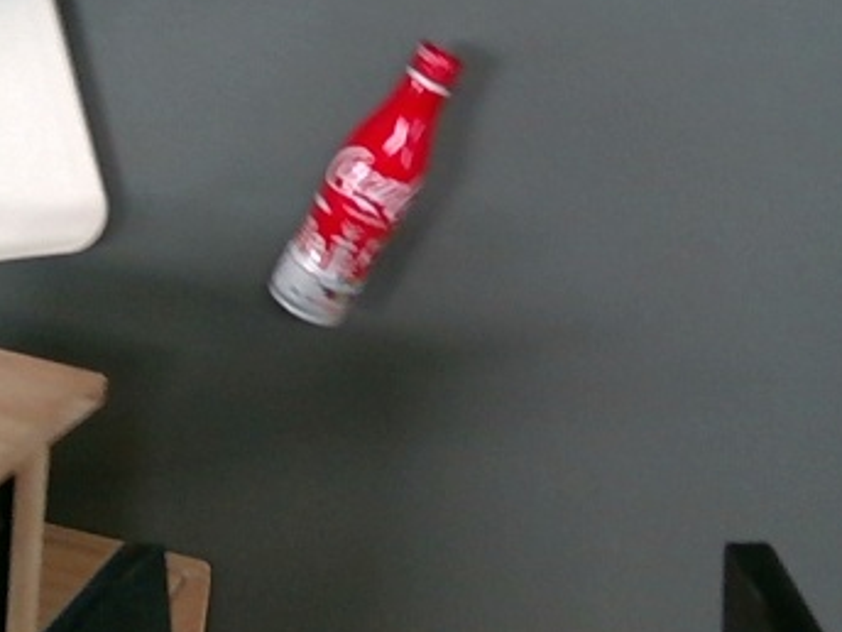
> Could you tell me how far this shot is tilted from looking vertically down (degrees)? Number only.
20
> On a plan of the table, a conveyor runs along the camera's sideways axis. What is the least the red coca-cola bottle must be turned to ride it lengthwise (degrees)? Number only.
61
